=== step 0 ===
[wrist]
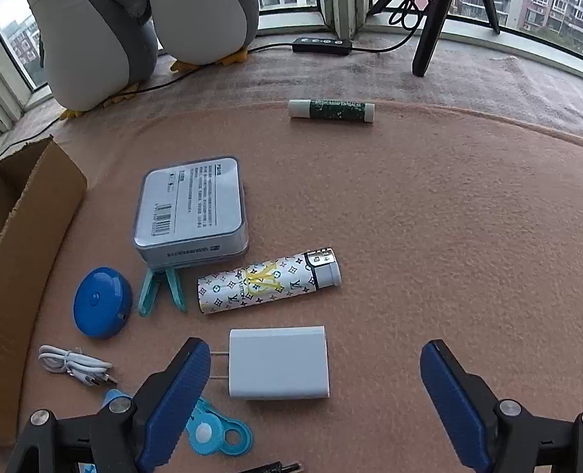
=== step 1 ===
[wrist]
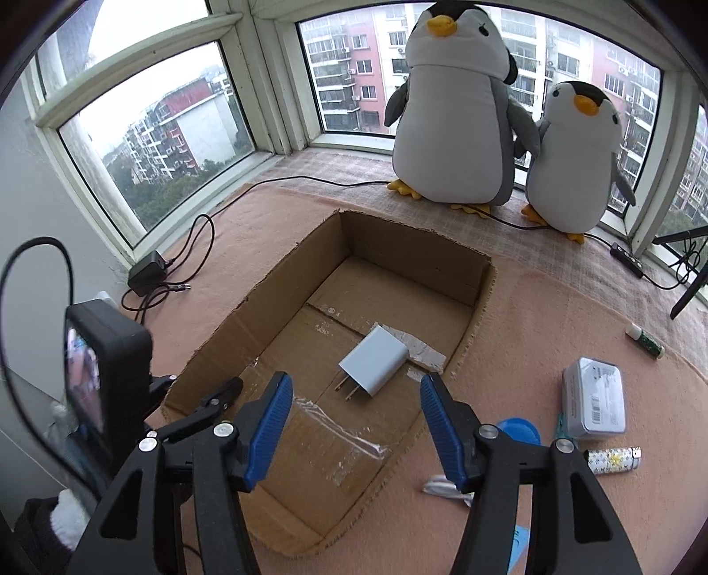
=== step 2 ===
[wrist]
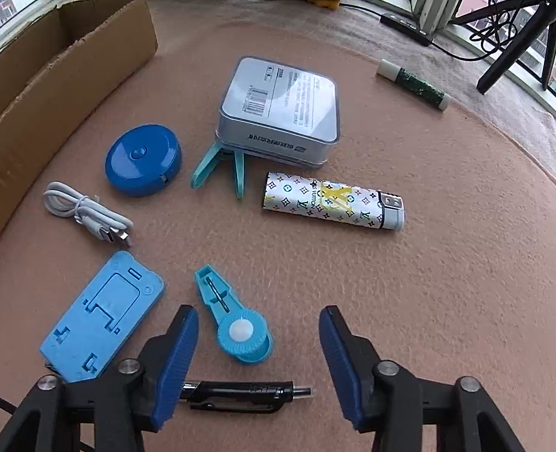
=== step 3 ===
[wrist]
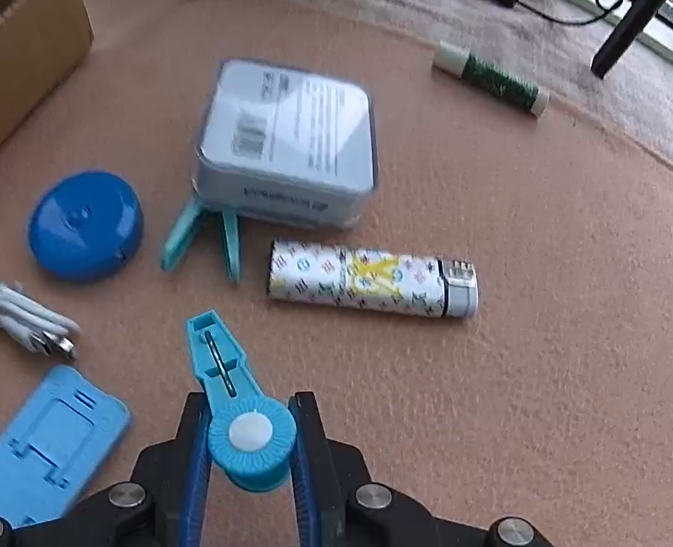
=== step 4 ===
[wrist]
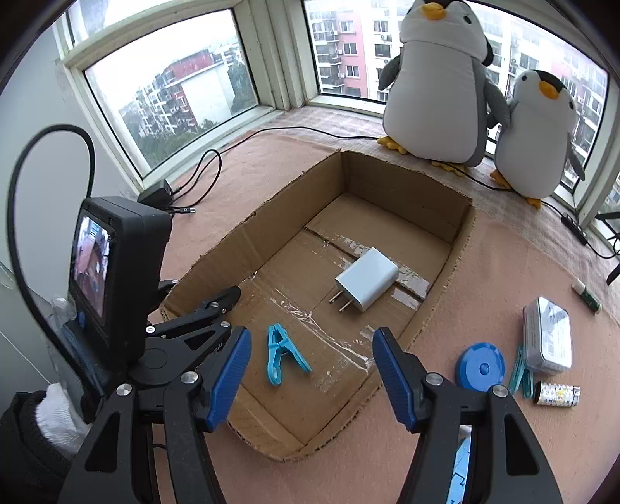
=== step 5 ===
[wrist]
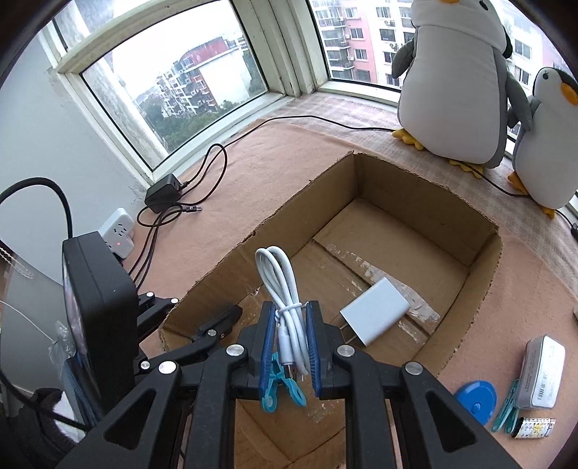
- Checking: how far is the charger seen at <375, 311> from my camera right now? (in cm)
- I'd estimate 15.9 centimeters.
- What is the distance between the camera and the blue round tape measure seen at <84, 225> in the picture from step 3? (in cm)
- Approximately 16.6 centimeters.
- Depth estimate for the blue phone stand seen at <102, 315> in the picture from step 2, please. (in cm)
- It's about 12.2 centimeters away.
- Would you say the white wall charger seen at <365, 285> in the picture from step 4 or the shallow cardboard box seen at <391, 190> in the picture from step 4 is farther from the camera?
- The shallow cardboard box is farther.
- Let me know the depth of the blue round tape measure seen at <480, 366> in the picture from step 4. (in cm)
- It's 15.4 centimeters away.
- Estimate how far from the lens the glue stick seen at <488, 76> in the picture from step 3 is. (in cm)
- 24.1 centimeters or so.
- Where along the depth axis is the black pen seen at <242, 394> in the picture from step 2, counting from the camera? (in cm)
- Roughly 11.6 centimeters from the viewpoint.
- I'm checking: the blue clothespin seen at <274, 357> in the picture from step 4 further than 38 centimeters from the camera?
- no
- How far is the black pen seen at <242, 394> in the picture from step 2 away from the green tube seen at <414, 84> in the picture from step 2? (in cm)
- Estimated: 26.1 centimeters.
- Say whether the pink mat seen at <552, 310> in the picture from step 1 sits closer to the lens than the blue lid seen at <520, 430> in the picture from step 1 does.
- no
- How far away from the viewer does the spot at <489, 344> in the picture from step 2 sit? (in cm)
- Approximately 13.9 centimeters.
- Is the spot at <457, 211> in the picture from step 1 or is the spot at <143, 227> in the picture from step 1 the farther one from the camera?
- The spot at <143, 227> in the picture from step 1 is further.
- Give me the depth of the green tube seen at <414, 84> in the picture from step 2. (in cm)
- 21.0 centimeters from the camera.
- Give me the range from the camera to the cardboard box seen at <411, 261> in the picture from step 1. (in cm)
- 26.2 centimeters.
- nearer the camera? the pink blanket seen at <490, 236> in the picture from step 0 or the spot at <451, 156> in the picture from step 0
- The pink blanket seen at <490, 236> in the picture from step 0 is nearer the lens.
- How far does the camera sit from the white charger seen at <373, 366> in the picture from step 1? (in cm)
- Roughly 20.8 centimeters from the viewpoint.
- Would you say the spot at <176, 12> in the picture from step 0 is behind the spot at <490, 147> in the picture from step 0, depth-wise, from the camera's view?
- yes
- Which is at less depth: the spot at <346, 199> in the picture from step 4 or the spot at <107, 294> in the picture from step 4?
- The spot at <107, 294> in the picture from step 4 is in front.
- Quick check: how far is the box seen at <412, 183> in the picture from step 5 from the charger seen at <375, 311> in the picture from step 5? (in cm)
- Straight line: 12.0 centimeters.
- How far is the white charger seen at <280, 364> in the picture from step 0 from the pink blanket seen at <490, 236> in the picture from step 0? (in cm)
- 15.3 centimeters or so.
